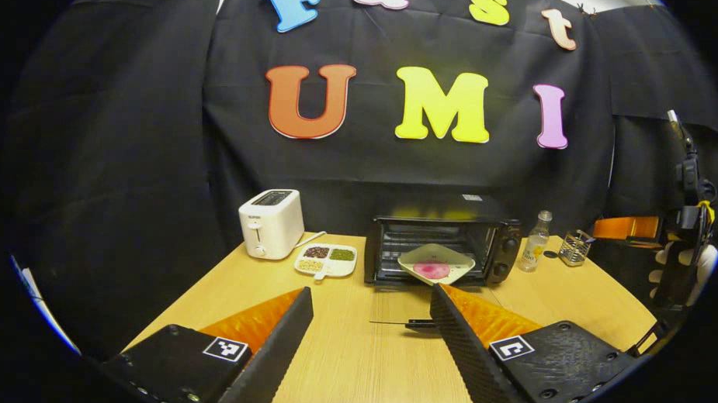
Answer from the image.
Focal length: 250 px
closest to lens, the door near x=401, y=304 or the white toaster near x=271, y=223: The door
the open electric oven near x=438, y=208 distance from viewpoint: 50.9 cm
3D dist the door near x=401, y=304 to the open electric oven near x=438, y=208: 24.2 cm
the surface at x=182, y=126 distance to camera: 60.5 cm
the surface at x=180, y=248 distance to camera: 66.7 cm
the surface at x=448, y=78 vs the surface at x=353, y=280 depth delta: 17.9 cm
